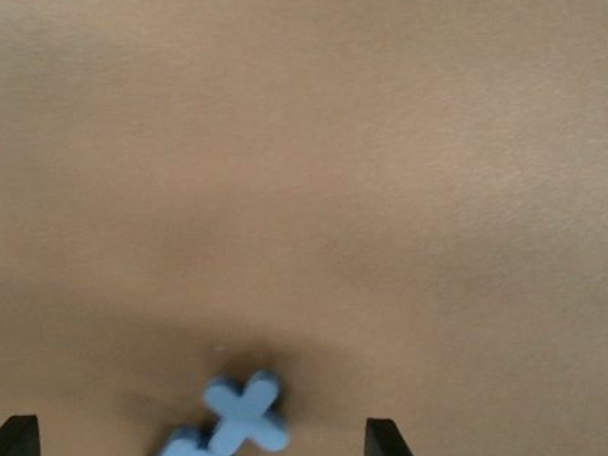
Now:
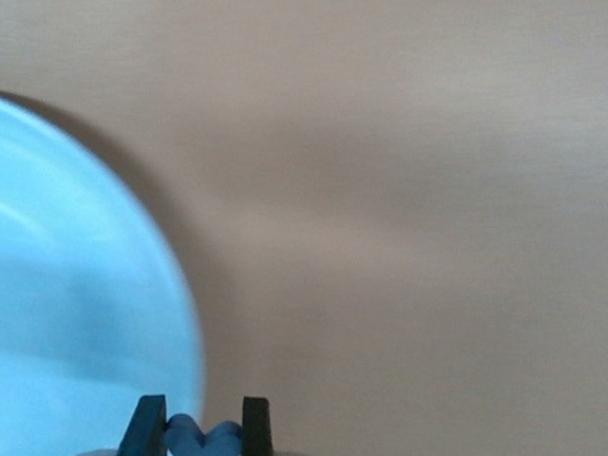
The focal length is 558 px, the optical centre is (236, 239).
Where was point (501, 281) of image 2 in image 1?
[22, 47]
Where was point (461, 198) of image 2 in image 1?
out of view
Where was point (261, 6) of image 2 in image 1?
out of view
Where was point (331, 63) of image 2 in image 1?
out of view
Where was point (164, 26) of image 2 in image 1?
out of view
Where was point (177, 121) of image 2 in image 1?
out of view
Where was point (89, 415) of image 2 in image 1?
out of view
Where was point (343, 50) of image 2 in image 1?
out of view
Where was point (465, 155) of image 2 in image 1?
out of view
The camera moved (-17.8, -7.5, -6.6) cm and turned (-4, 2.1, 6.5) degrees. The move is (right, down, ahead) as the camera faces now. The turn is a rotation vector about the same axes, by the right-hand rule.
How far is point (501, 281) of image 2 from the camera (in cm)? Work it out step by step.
In image 1: (22, 47)
Lens distortion: small
Corrected for the turn = (22, 47) rotated by (4, -2.1, -6.5) degrees = (-31, 27)
Parallax in x = -31 − 501 = -532 px
Pixels from centre = -31 − 236 = -267 px
Depth = (focal length × move right − pixels from centre × move ahead) / parallax = (558 × (-17.8) − (-267) × (-6.6)) / (-532) = (-9932.4 − 1762.2) / (-532) = -11694.6 / (-532) = 22.0 cm
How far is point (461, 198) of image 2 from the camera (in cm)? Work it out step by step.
In image 1: out of view, so can't triangulate
Depth ≈ 20.9 cm
